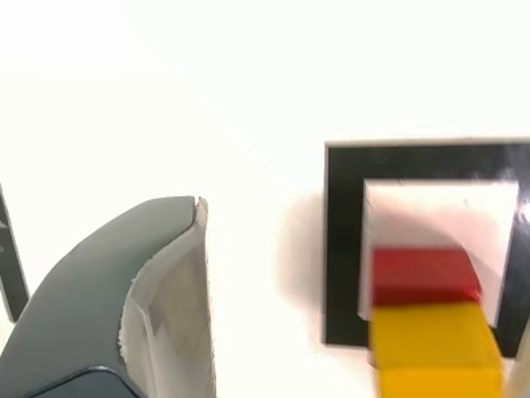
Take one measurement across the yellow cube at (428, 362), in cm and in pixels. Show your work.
True span ≈ 3.9 cm
Edge pixels: (378, 367), (501, 357)
Span in pixels = √((501 − 378)² + (367 − 357)²) = 123 px
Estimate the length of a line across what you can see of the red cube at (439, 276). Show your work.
True span ≈ 4.2 cm
Edge pixels: (371, 276), (477, 276)
Span in pixels = 477 − 371 = 106 px
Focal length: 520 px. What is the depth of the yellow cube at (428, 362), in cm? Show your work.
Distance = focal length × true span / span in pixels = 520 × 3.9 / 123 = 16.5 cm
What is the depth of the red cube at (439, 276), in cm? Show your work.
Distance = focal length × true span / span in pixels = 520 × 4.2 / 106 = 20.6 cm
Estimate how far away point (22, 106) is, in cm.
25.9
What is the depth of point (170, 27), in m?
0.225
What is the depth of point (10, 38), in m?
0.246
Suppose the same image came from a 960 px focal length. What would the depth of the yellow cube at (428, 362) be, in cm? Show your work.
Distance = focal length × true span / span in pixels = 960 × 3.9 / 123 = 30.4 cm
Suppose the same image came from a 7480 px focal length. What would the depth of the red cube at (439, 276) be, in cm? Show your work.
Distance = focal length × true span / span in pixels = 7480 × 4.2 / 106 = 296.4 cm
